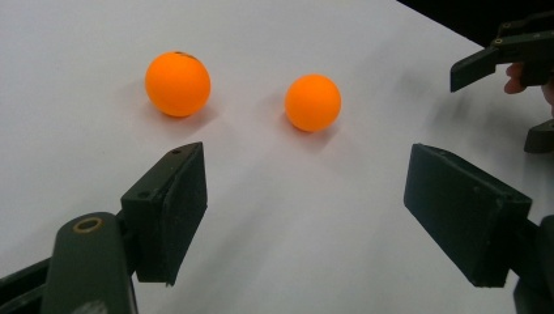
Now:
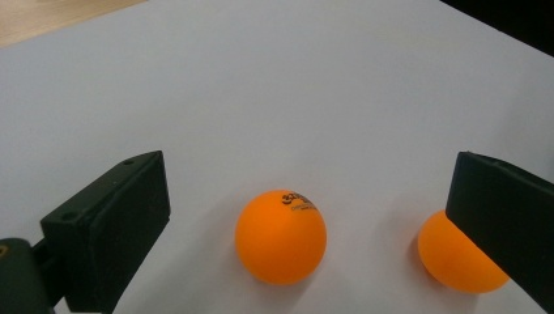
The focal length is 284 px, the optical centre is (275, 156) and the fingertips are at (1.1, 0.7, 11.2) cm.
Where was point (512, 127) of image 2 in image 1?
[381, 56]
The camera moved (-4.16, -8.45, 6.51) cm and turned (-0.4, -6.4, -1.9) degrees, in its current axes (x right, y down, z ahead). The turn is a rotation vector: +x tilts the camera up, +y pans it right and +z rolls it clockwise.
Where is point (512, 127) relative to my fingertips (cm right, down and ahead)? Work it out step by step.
Same point in image 1: (381, 56)
Lens distortion: small
Without the rotation = (381, 56) rotated by (0.4, 6.4, 1.9) degrees = (423, 53)
Parallax in x = 423 − 512 = -89 px
Pixels from centre = 423 − 275 = 148 px
Depth = (focal length × move right − pixels from centre × move ahead) ÷ parallax = (284 × (-4.16) − 148 × 6.51) ÷ (-89) = (-1181.44 − 963.48) ÷ (-89) = -2144.92 ÷ (-89) = 24.1 cm
Right of the camera ≈ 20.4 cm
Down from the camera ≈ -2.5 cm
Offset = (right, down, depth) − fingertips = (20.4, -2.5, 24.1) − (1.1, 0.7, 11.2) = (19.3, -3.2, 12.9) cm
Between the fingers? no
